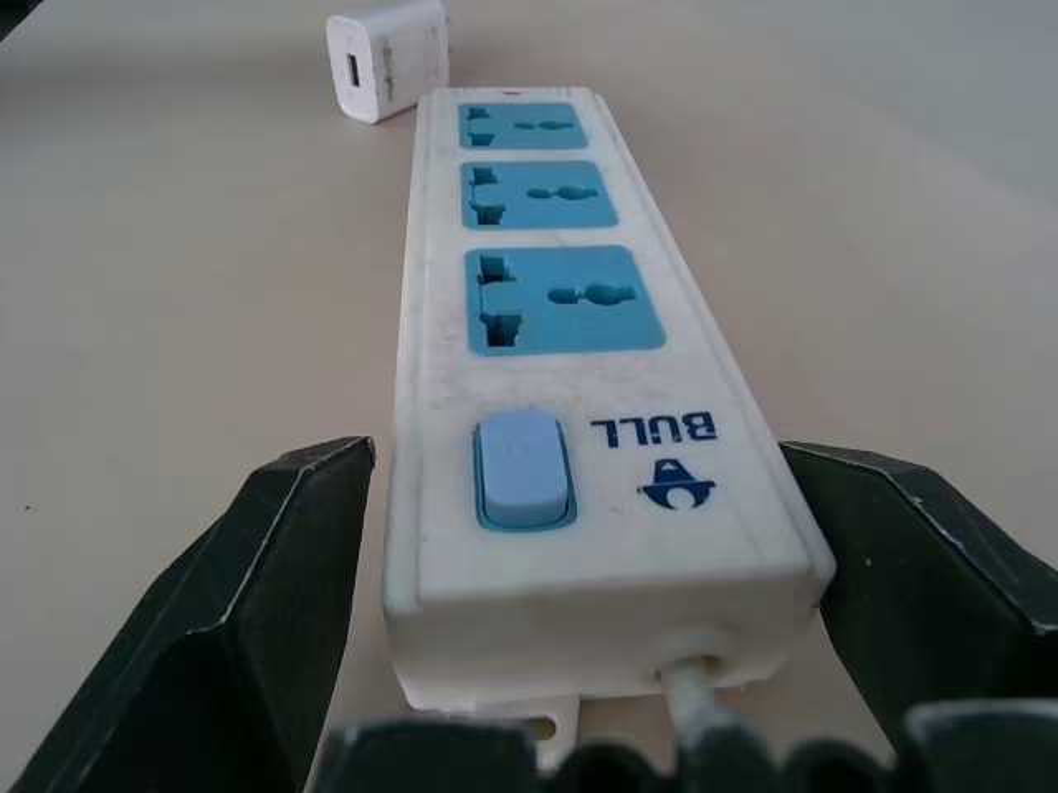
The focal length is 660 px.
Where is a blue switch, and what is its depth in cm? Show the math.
Pixel: (523, 479)
Opposite edges: (475, 474), (567, 467)
Apparent size = √((567 − 475)² + (474 − 467)²) = 92 px
Physical size ≈ 1.2 cm
Distance from the camera = focal length × physical size / apparent size = 660 × 1.2 / 92 = 8.6 cm
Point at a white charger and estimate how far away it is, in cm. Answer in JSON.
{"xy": [387, 50], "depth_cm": 25.6}
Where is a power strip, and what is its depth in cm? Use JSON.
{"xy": [600, 519], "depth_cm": 8.1}
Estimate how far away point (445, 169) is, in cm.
15.3
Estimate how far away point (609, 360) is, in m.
0.102
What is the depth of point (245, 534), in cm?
6.7
